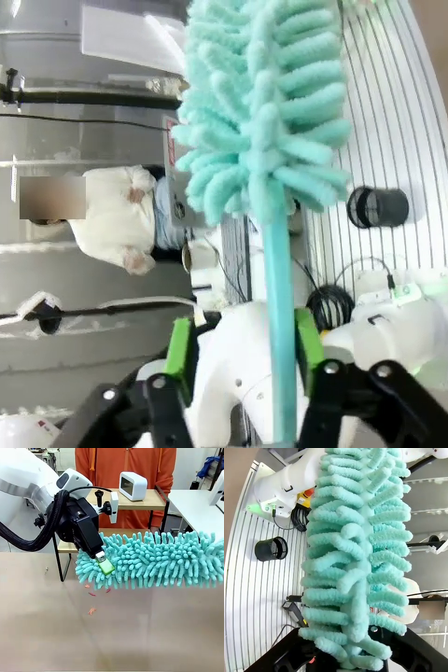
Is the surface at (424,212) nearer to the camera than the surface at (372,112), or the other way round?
surface at (424,212)

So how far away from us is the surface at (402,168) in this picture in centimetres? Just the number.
51.1

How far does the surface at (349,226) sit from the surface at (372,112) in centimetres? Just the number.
22.5

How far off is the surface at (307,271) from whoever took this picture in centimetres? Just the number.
73.9

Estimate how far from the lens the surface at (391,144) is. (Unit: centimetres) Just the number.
53.0

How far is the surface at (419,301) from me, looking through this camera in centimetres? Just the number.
44.8

